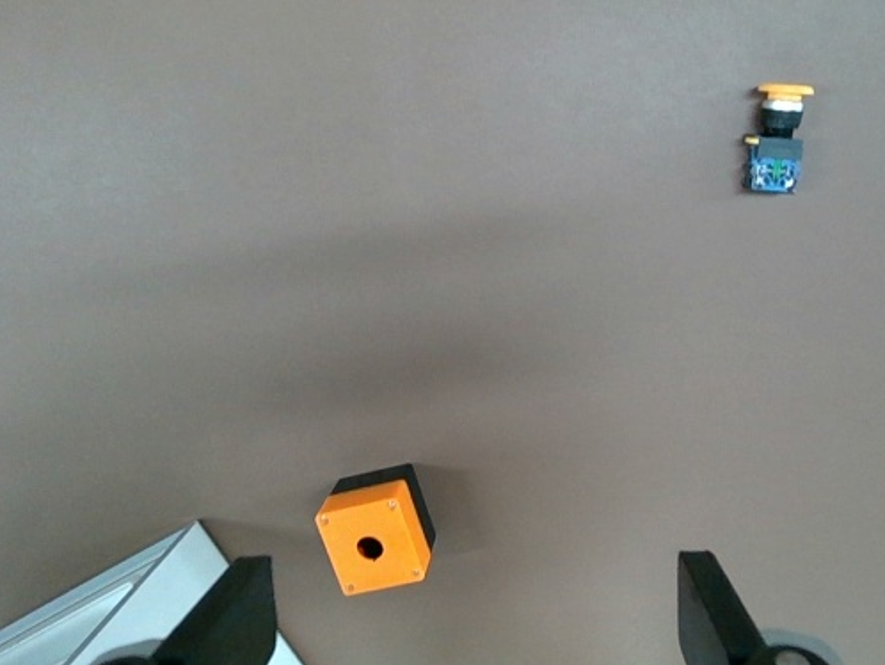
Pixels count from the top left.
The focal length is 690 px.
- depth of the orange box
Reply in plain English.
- The depth of the orange box is 556 mm.
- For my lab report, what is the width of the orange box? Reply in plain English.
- Edge to edge, the orange box spans 88 mm.
